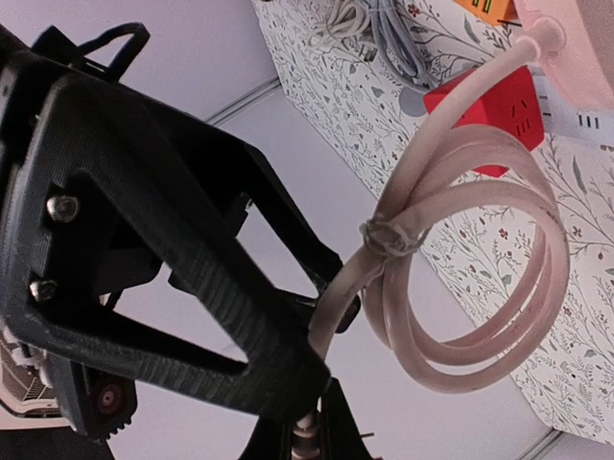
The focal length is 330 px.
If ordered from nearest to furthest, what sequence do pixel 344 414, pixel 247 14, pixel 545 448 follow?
pixel 344 414
pixel 545 448
pixel 247 14

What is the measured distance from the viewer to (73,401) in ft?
0.31

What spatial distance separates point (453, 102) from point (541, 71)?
152mm

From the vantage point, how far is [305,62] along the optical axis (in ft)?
2.04

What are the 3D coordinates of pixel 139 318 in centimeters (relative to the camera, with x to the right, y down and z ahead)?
(-43.4, 24.6, 76.3)

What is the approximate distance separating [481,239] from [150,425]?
0.83 metres

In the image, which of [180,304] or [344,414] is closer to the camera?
[344,414]

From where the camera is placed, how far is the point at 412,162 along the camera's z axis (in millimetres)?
83

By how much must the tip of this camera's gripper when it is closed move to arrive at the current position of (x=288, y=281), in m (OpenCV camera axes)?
(-0.037, 0.073, 0.634)

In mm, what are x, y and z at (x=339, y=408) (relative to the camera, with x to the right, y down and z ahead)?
(9, 47, 75)

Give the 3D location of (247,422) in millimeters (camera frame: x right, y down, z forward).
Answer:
(-126, 433, 622)

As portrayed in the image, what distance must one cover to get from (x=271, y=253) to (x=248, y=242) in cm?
6.7

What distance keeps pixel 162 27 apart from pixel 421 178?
0.81m

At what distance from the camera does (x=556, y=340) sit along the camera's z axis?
334 mm

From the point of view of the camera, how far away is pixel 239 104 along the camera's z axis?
95.0cm

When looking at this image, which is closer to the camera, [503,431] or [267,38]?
[503,431]

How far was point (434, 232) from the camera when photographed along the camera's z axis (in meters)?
0.56

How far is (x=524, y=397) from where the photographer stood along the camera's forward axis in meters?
0.52

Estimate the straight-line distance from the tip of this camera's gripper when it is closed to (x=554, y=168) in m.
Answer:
0.27

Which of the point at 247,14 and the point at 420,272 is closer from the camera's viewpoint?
the point at 420,272

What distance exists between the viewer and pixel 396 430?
56.1cm

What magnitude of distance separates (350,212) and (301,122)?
0.32 meters

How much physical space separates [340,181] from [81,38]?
71.8 centimetres

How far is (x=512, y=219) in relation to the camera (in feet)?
1.06

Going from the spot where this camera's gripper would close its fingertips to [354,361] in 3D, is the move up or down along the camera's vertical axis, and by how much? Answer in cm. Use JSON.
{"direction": "down", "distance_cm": 23.1}

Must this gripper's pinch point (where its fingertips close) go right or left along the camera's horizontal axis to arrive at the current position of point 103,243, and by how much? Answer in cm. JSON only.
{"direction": "left", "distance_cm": 4.9}

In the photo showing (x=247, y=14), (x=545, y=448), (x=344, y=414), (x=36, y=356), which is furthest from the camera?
(x=247, y=14)
